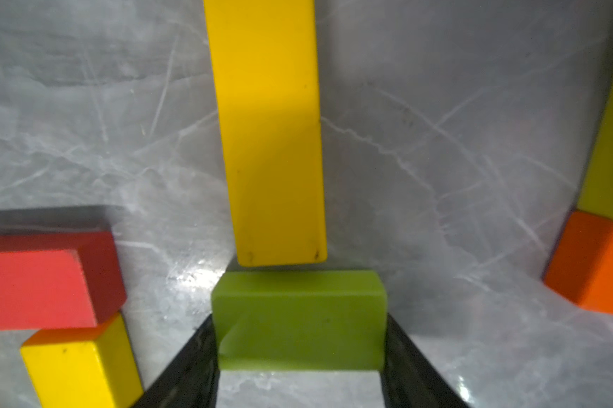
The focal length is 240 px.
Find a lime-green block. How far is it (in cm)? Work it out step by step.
Location: (292, 320)
Opposite edges: (213, 321), (386, 320)
Apparent size = √((386 − 213)² + (321 − 320)²) = 173 px
Actual size ≈ 5.8 cm
Depth = focal length × actual size / apparent size = 240 × 5.8 / 173 = 8.0 cm
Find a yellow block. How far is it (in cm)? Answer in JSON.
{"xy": [259, 18], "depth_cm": 6.3}
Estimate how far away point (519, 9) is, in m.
0.07
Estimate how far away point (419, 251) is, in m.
0.09
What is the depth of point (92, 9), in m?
0.08
